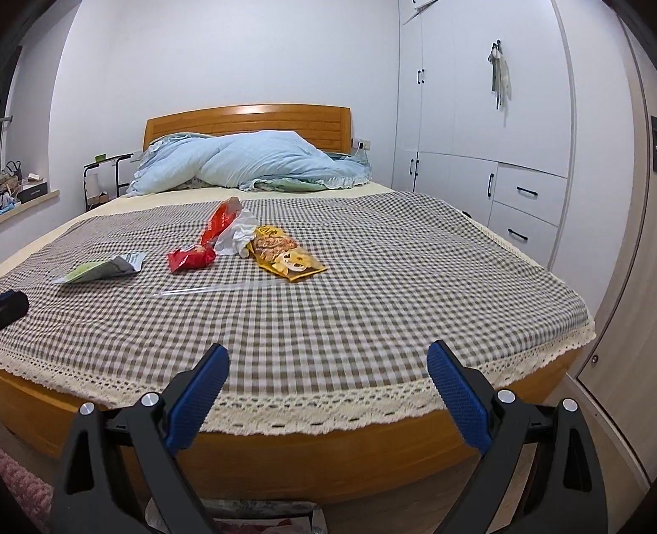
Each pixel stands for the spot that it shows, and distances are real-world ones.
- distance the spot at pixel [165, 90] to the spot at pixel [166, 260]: 2.20 m.
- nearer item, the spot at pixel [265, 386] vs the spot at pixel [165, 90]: The spot at pixel [265, 386].
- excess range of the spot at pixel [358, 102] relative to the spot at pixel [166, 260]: 1.51 m.
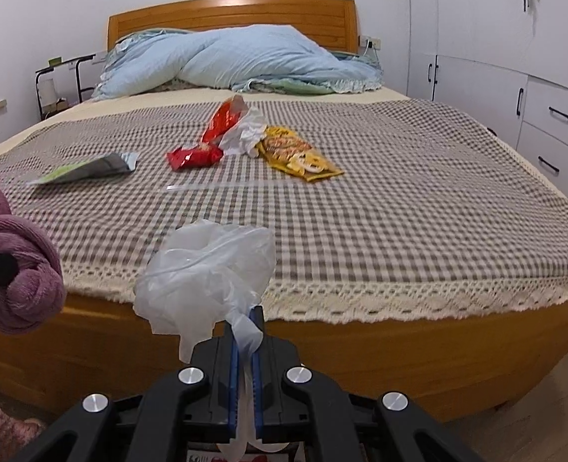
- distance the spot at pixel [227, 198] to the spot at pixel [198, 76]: 1.24 m.
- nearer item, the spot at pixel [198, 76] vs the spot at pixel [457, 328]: The spot at pixel [457, 328].
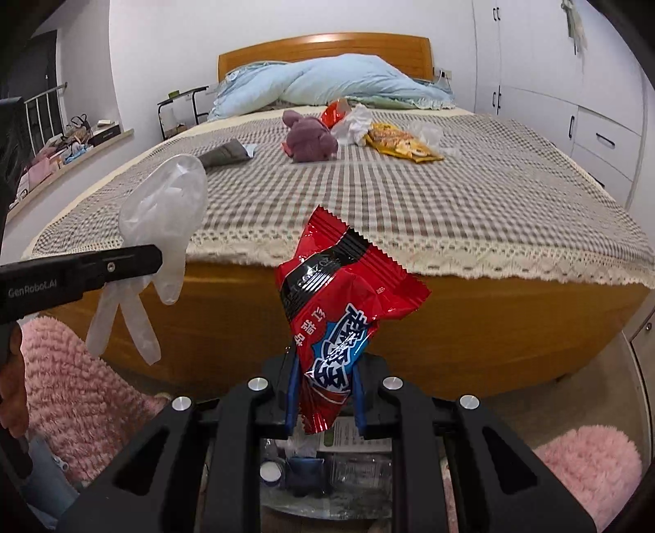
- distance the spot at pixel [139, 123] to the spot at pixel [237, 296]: 2.19 m.
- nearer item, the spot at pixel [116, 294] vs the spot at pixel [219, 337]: The spot at pixel [116, 294].
